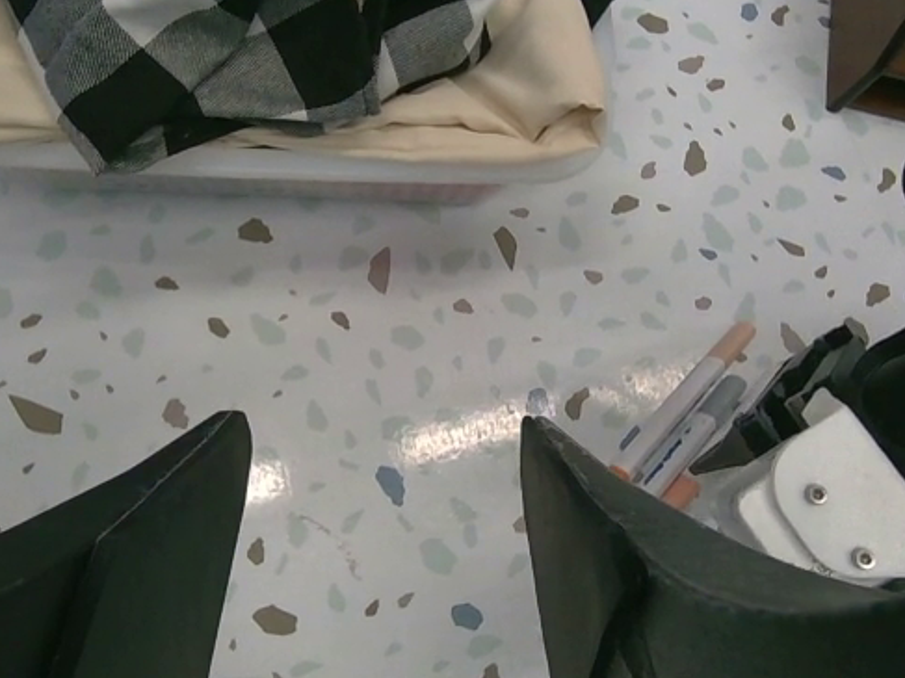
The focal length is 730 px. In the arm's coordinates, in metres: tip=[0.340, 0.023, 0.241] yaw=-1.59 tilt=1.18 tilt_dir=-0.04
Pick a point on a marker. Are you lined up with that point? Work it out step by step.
Marker: at (727, 350)
Going straight down, the gripper lands at: (372, 510)
Offset right in the picture ≈ 0.196 m
Offset up in the picture ≈ 0.088 m
Picture right, in the arm's axes = (cos(yaw), sin(yaw)) = (cos(-1.59), sin(-1.59)) = (-0.019, -1.000)
Picture up, in the arm's axes = (-sin(yaw), cos(yaw)) = (1.000, -0.019)
Move = offset right * picture right + offset up * picture up = 0.196 * (-0.019, -1.000) + 0.088 * (1.000, -0.019) = (0.084, -0.198) m
Target = tip + move = (0.340, 0.023) + (0.084, -0.198) = (0.424, -0.175) m
Distance to move = sqrt(0.084^2 + (-0.198)^2) = 0.215 m
Lined up (within 0.02 m)? 0.215 >= 0.02, so no
